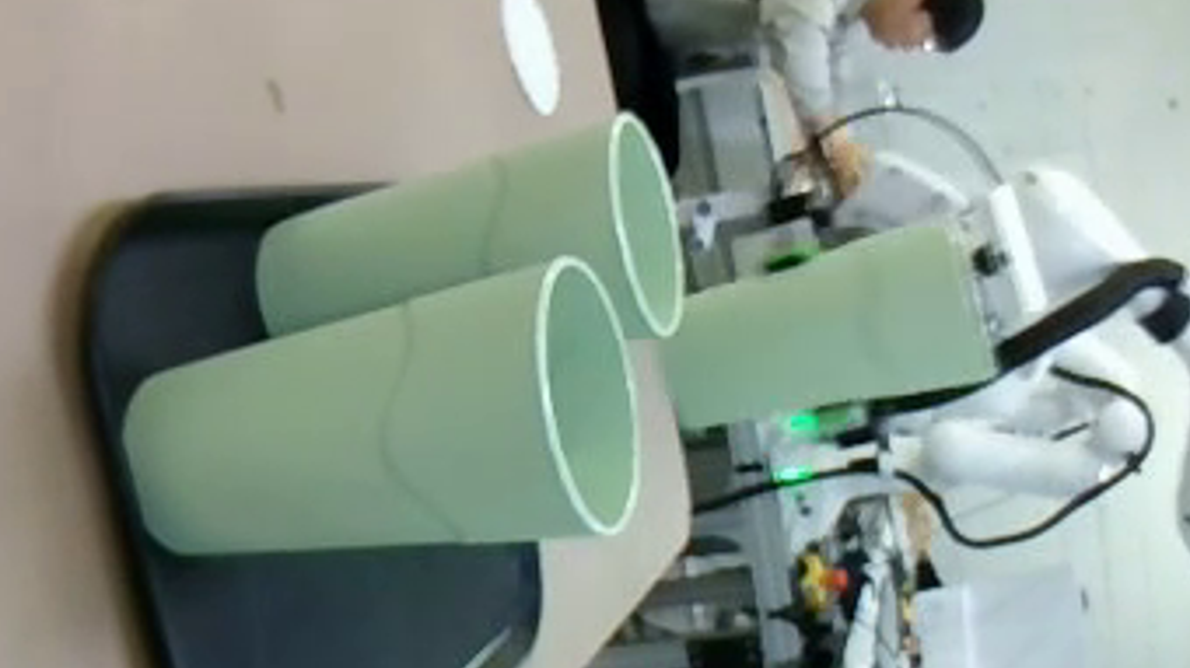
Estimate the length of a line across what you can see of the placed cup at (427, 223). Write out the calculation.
Real span ≈ 15.7 cm
Opposite edges: (285, 222), (674, 225)
Span in pixels = √((674 - 285)² + (225 - 222)²) = 389 px
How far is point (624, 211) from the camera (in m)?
0.477
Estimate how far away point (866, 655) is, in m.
2.453
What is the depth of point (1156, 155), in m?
4.679
